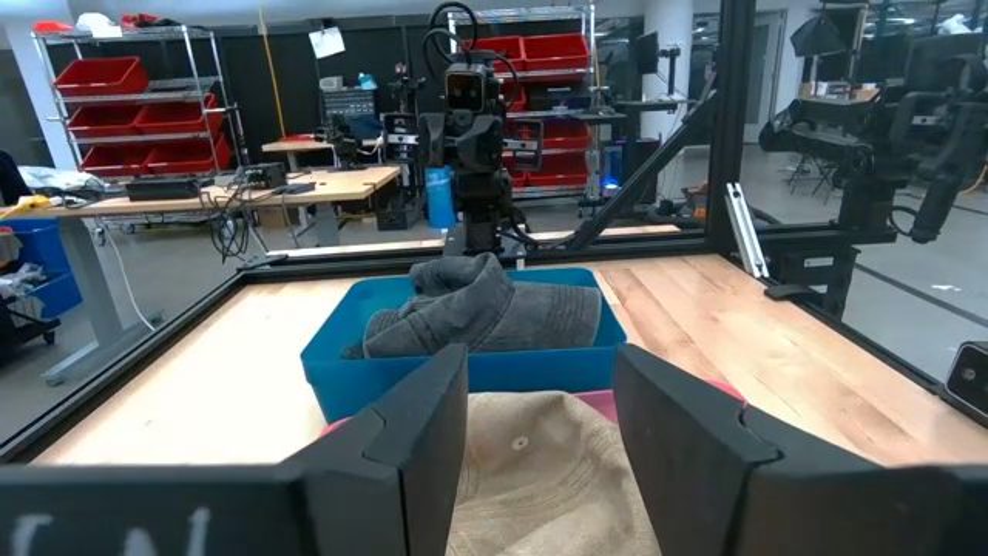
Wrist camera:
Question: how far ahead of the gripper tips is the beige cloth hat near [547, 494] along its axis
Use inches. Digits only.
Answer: 4.3

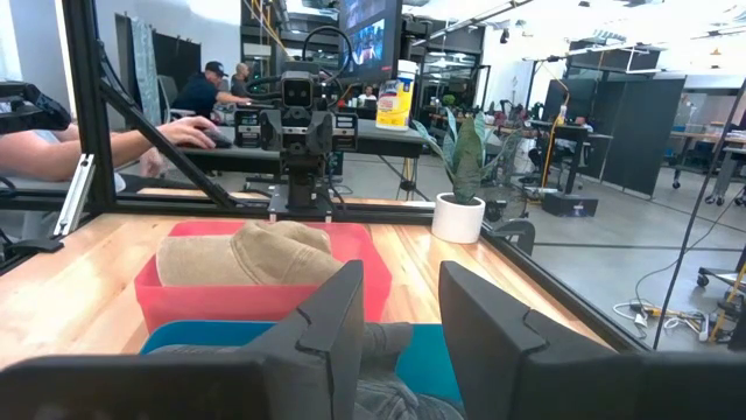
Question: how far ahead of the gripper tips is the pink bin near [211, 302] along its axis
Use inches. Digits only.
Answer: 8.2

